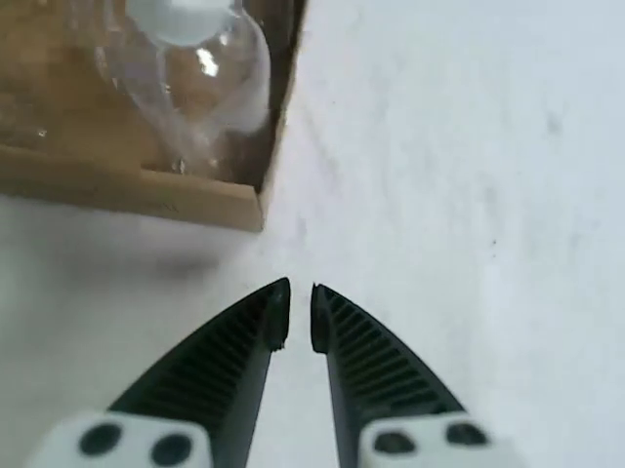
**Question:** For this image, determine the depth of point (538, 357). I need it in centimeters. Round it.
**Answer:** 22cm or so.

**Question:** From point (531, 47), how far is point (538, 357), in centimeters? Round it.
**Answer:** Best guess: 18cm.

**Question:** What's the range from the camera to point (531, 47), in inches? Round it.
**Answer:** The depth is 10in.

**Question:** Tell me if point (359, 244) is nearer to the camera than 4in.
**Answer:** Nope.

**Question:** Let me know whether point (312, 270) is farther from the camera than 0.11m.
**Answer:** Yep.

